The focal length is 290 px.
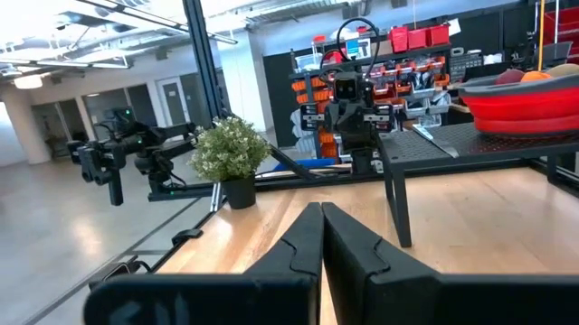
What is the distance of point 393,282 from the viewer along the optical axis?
48 mm

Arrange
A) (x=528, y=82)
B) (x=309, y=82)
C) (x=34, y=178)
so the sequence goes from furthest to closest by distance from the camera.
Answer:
(x=34, y=178)
(x=309, y=82)
(x=528, y=82)

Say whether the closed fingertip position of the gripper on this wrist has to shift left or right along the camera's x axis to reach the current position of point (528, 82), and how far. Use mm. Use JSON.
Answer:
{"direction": "right", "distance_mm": 278}

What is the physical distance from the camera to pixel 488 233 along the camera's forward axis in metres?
0.438

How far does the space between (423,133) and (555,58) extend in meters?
4.404

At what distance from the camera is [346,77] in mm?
578

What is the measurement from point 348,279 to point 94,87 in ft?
20.223

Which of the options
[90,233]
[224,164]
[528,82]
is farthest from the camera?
[90,233]

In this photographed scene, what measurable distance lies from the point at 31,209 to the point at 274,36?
4521 mm

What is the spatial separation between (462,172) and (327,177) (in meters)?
0.321

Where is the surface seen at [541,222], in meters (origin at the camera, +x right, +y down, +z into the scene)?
(0.384, 0.089, 0.442)

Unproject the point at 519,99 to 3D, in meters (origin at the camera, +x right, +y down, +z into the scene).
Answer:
(0.289, -0.082, 0.365)

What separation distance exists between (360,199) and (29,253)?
11.414ft

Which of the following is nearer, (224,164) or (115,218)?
(224,164)

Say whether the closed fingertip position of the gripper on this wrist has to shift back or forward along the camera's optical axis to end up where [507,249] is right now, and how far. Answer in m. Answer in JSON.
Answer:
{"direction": "forward", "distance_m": 0.284}

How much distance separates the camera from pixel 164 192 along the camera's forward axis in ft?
2.869

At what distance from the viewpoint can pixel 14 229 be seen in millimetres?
3488

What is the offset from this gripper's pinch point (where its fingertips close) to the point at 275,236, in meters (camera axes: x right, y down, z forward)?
(-0.039, 0.117, 0.432)

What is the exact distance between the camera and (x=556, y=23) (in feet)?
13.095

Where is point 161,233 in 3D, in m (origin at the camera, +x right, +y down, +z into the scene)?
(-1.221, 0.655, 2.745)

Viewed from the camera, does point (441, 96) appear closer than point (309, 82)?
Yes

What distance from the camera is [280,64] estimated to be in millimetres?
4879

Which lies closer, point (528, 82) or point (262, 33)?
point (528, 82)

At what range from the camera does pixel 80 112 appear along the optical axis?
200.65 inches

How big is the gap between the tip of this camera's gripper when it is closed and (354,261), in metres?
0.045

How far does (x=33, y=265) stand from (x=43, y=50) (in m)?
3.794

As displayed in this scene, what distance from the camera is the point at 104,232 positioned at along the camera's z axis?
115.77 inches
